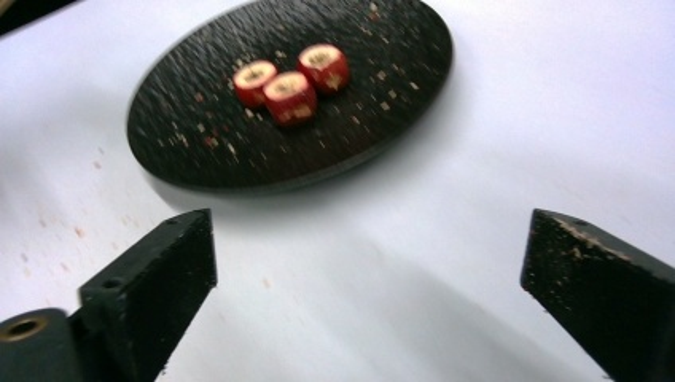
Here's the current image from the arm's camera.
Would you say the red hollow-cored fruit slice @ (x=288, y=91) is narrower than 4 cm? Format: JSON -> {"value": true}
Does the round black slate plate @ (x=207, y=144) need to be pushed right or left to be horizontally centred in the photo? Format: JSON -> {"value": "right"}
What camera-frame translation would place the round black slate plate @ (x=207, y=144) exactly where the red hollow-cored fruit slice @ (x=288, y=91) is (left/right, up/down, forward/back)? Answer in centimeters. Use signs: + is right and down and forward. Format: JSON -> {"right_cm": 5.0, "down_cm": -2.7, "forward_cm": -1.3}
